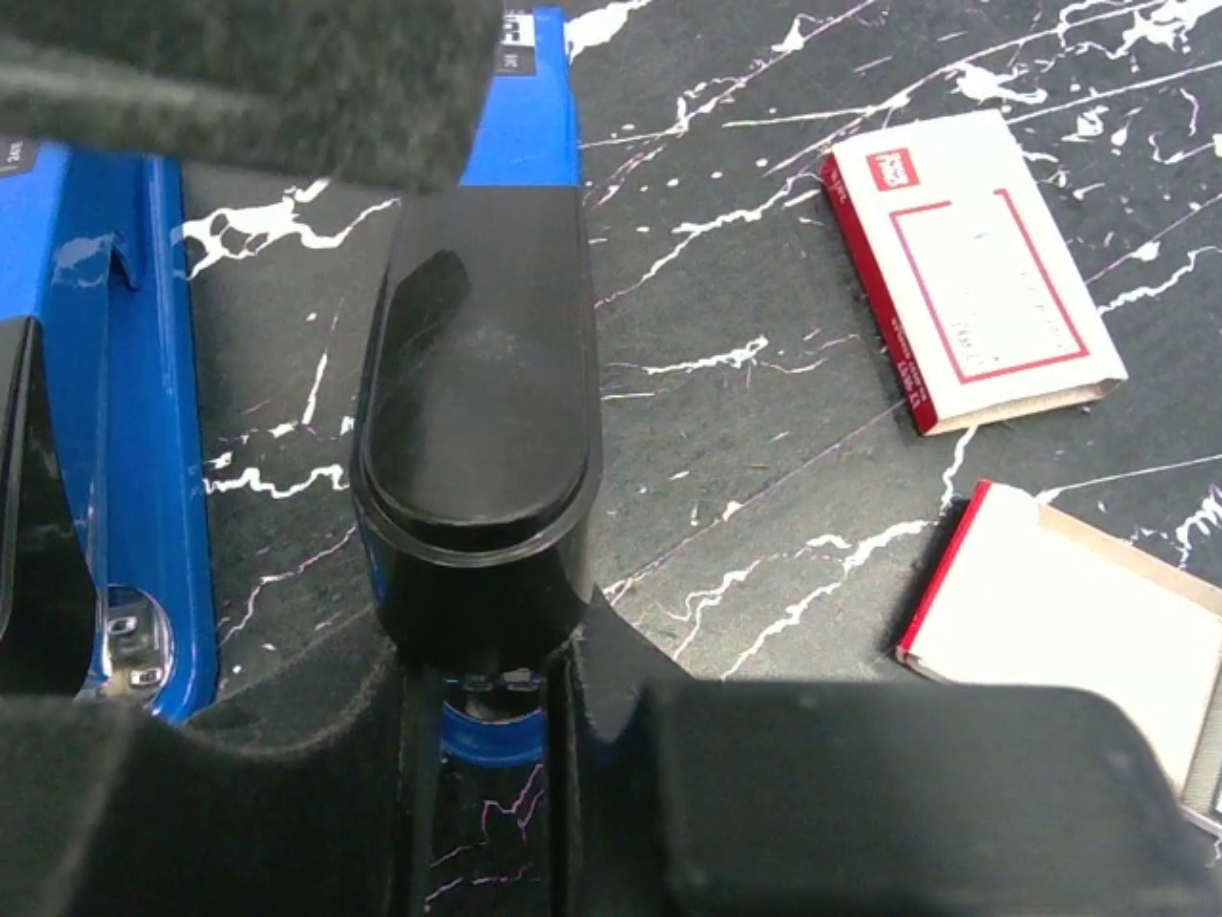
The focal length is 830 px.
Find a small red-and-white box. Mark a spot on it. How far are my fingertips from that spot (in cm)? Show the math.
Where the fingertips would meet: at (494, 565), depth: about 14.9 cm
Small red-and-white box: at (993, 333), depth: about 16.6 cm
Forward = object depth - fingertip depth = 16.6 - 14.9 = 1.7 cm
Right of the fingertips: about 10.0 cm
Down from the fingertips: about -4.5 cm
Straight-line distance = sqrt(forward^2 + right^2 + down^2) = sqrt(1.7^2 + 10.0^2 + (-4.5)^2) = 11.1 cm
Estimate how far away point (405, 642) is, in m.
0.099
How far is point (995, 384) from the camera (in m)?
0.163
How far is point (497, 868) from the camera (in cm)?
15.2
